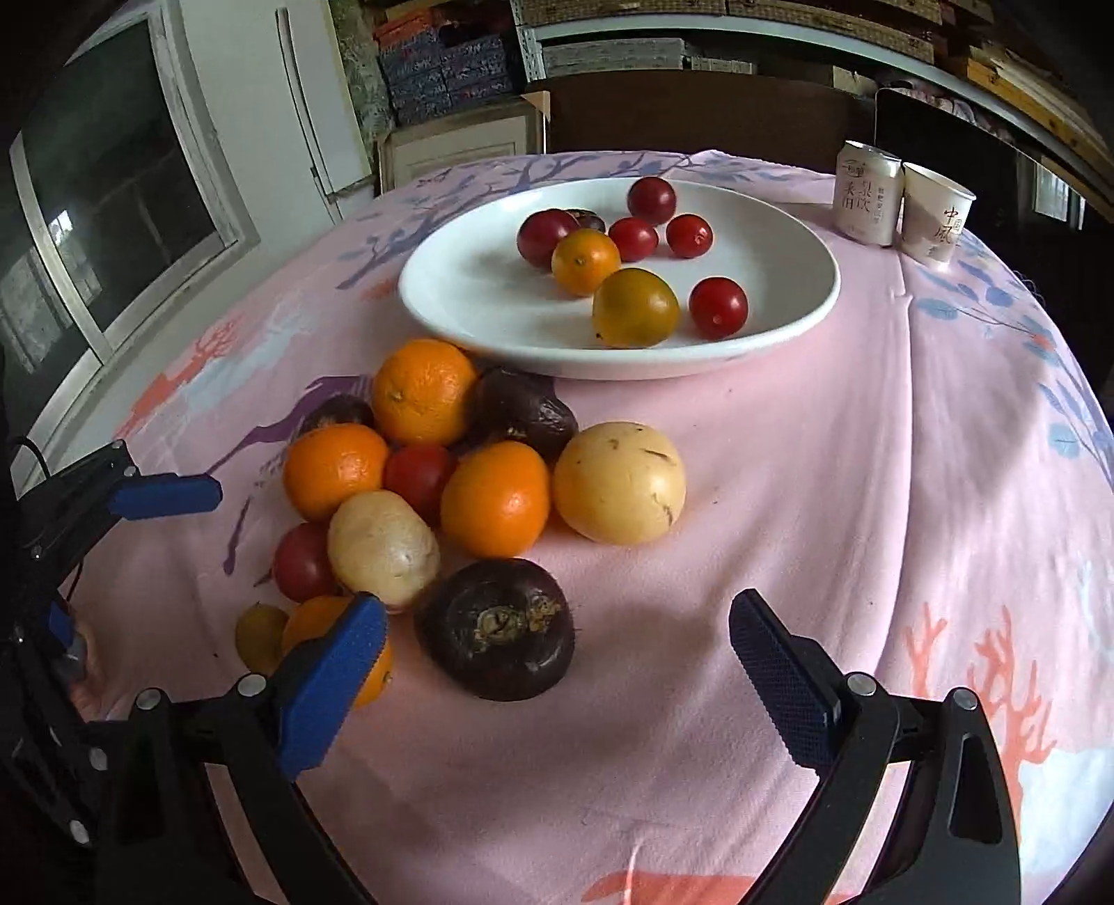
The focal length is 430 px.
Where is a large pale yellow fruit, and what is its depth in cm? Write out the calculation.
Position in the image: (620, 482)
Edge pixels: (551, 483), (686, 483)
Apparent size = 686 − 551 = 135 px
Physical size ≈ 4.2 cm
Distance = focal length × physical size ÷ apparent size = 430 × 4.2 ÷ 135 = 13.4 cm
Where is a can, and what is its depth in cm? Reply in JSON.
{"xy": [867, 192], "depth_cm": 22.6}
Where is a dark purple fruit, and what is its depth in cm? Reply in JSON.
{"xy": [498, 627], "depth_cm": 10.4}
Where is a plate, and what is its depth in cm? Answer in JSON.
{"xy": [474, 300], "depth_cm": 23.6}
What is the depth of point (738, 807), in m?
0.083
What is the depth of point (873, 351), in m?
0.180
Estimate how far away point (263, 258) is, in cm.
98.1
